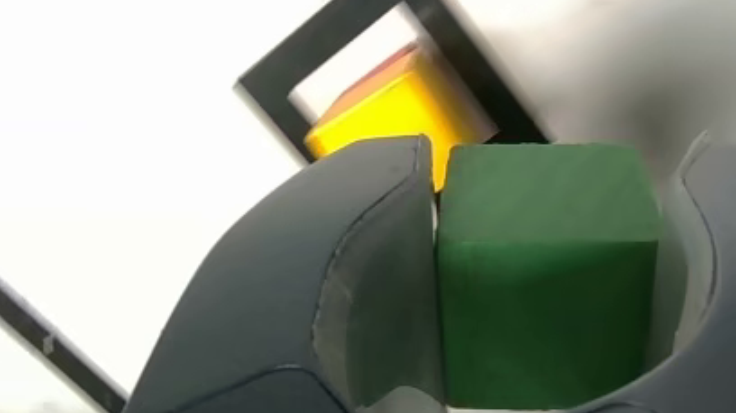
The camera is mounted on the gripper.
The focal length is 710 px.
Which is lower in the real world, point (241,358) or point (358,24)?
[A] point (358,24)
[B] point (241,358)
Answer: A
